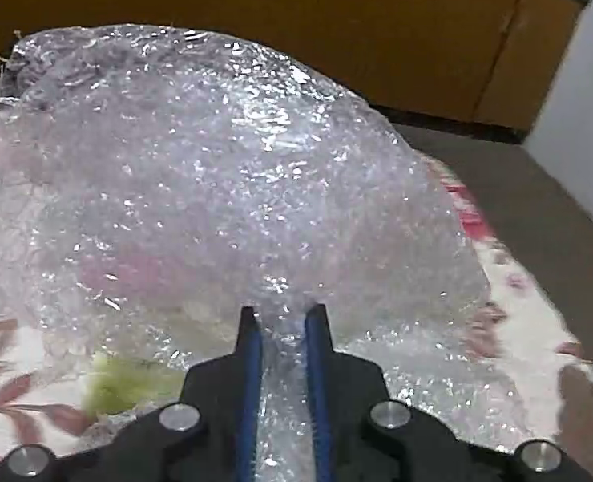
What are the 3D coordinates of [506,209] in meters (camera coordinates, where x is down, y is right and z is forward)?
(-0.100, 0.733, 1.612)

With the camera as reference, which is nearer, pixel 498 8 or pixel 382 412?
pixel 382 412

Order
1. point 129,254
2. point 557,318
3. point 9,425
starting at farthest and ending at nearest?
point 557,318, point 9,425, point 129,254

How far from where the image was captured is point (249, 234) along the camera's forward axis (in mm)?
118

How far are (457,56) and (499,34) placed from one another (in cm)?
20.9

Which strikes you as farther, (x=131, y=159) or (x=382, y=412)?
(x=131, y=159)

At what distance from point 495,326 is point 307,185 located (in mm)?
281

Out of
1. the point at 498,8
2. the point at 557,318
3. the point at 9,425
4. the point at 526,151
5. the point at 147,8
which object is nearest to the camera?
the point at 9,425

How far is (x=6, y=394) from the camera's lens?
21.4 centimetres

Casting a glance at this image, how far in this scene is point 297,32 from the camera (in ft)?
5.179

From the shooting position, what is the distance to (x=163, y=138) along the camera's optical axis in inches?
4.91

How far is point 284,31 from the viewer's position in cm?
156.8

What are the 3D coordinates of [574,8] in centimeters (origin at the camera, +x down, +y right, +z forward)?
(-96.6, 120.7, 169.1)

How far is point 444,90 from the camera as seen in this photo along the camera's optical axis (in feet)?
6.083

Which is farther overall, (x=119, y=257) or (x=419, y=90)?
(x=419, y=90)

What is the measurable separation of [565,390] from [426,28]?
1.641 metres

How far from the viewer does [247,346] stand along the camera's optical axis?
0.098m

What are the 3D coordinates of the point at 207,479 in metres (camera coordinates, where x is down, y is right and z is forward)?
(0.036, -0.013, 0.068)

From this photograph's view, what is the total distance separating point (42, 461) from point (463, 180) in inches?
69.59

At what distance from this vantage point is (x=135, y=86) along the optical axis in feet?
0.424

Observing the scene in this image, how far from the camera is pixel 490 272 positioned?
1.316ft

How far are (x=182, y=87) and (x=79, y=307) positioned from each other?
6.7 cm

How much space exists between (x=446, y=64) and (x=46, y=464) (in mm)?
1959
